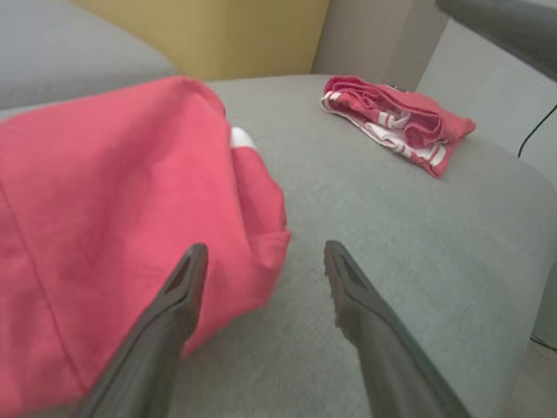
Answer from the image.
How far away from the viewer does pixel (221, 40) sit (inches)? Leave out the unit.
22.8
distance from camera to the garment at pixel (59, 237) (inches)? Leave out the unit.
4.0
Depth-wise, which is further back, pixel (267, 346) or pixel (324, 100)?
pixel (324, 100)
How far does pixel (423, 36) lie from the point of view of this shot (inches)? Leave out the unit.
29.2
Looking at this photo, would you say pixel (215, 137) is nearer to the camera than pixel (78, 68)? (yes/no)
yes
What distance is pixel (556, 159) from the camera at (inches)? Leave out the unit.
28.3
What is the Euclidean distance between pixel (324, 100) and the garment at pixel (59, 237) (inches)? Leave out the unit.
14.2
